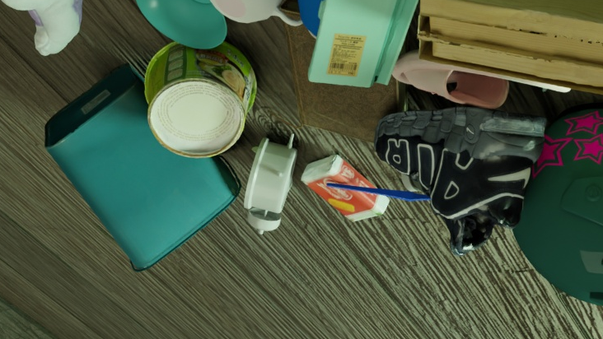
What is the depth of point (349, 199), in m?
1.091
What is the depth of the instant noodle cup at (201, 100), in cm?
96.4
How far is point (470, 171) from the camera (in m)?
0.768
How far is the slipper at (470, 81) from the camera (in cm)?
76.2
